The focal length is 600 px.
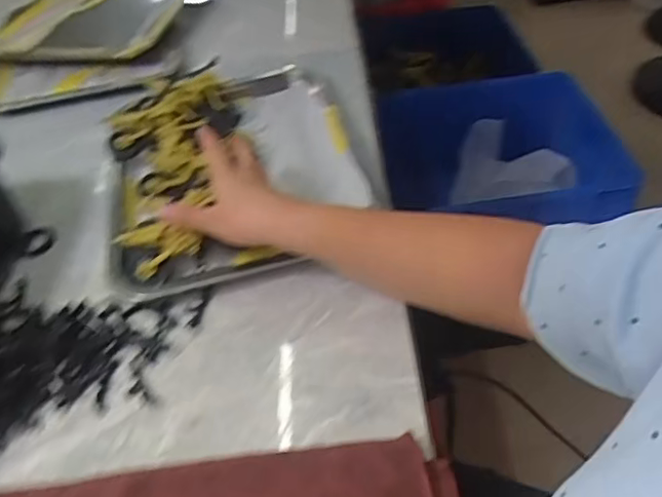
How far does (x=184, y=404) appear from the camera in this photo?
0.471 m

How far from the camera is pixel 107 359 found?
0.512 metres

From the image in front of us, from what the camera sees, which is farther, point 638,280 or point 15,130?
point 15,130

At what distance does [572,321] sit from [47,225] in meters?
0.529

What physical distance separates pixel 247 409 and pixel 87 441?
0.118 metres

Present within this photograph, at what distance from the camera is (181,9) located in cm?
111.1

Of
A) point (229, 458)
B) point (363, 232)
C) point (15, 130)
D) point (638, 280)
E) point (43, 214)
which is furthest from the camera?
point (15, 130)

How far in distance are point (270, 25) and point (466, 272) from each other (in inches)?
31.05

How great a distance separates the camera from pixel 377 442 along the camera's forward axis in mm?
428

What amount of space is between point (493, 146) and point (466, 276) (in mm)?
968

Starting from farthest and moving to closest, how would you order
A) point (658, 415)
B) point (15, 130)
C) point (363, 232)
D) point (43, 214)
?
point (15, 130)
point (43, 214)
point (363, 232)
point (658, 415)

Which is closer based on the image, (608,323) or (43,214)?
(608,323)

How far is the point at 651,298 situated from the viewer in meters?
0.327

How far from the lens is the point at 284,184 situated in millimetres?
660

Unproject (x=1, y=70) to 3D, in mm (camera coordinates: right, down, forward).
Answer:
(-477, -259, 917)

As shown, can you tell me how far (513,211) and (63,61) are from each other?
764mm

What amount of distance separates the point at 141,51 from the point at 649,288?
788mm

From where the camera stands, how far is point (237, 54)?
1.198 m

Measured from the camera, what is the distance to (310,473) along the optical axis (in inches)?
16.39

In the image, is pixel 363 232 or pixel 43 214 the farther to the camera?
pixel 43 214

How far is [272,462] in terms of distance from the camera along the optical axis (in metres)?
0.425

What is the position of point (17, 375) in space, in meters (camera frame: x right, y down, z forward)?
(-0.244, 0.099, 0.495)

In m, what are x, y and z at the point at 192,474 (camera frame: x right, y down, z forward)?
(-0.094, 0.155, 0.422)
